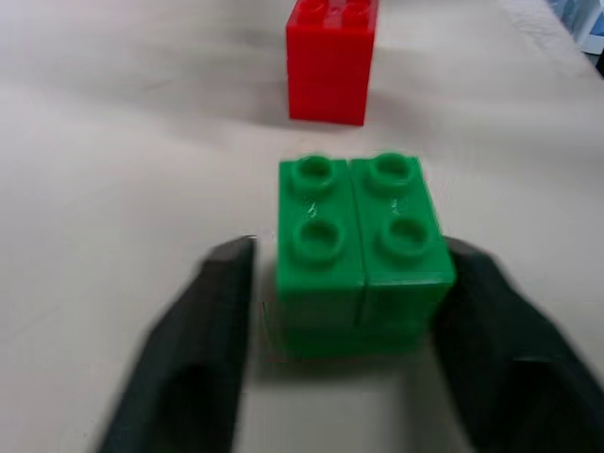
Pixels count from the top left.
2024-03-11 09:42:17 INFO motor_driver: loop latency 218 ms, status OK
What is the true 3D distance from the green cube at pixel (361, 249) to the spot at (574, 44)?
20.2 cm
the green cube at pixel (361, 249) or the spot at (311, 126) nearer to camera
The green cube at pixel (361, 249)
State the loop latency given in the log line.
218 ms
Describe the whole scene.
Two black gripper fingers, blurred in the foreground, are on either side of green toy bricks on a pale surface. A red toy brick sits farther back, and part of something blue and white shows in the top right corner.
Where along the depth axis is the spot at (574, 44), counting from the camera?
19.1 cm
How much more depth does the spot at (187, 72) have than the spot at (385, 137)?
2.8 cm
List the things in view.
Green toy bricks, a red toy brick, two black gripper fingers, a pale surface and part of something blue and white.
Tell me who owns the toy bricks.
Can't tell from the photo.
